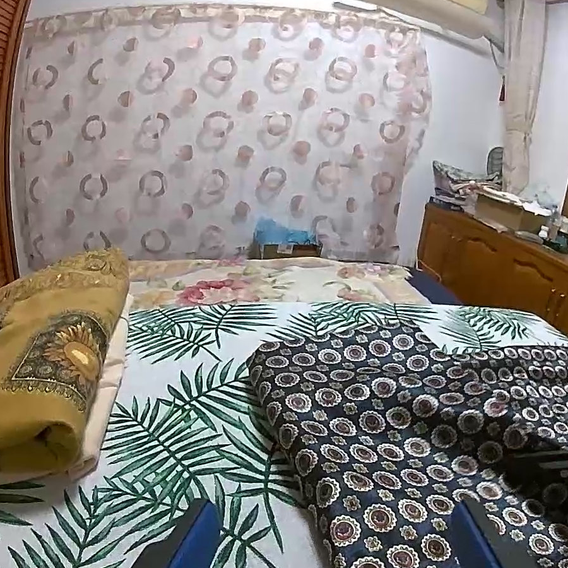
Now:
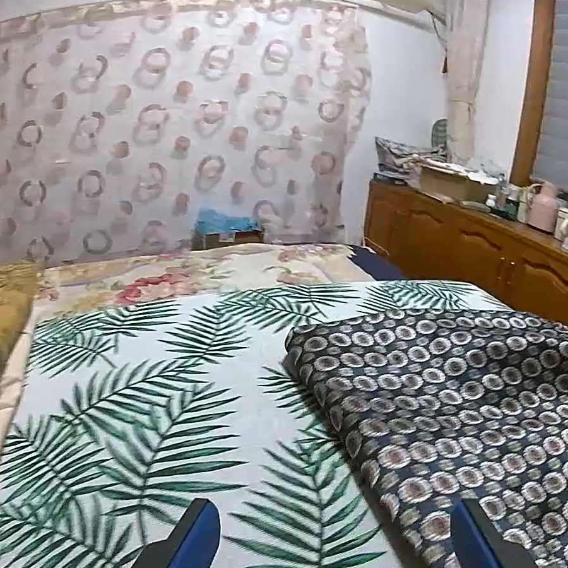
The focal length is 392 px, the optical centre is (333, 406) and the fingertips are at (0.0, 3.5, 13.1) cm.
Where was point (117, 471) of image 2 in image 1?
[237, 456]
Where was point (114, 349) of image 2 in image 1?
[217, 344]
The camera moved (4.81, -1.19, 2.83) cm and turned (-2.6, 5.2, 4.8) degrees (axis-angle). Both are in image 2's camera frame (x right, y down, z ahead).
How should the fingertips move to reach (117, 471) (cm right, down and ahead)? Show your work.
Same point in image 1: (237, 456)
Lens distortion: too large to triangulate
Depth ≈ 19.8 cm
Right of the camera ≈ -12.5 cm
Down from the camera ≈ 3.7 cm
Offset = (right, down, depth) - fingertips = (-12.5, 3.7, 19.8) - (0.0, 3.5, 13.1) = (-12.5, 0.2, 6.7) cm
Between the fingers? no
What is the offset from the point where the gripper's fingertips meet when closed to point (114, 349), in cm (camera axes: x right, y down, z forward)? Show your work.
Same point in image 1: (217, 344)
Lens distortion: too large to triangulate
Depth ≈ 29.2 cm
Right of the camera ≈ -18.6 cm
Down from the camera ≈ -4.8 cm
Offset = (right, down, depth) - fingertips = (-18.6, -4.8, 29.2) - (0.0, 3.5, 13.1) = (-18.6, -8.3, 16.1) cm
Between the fingers? no
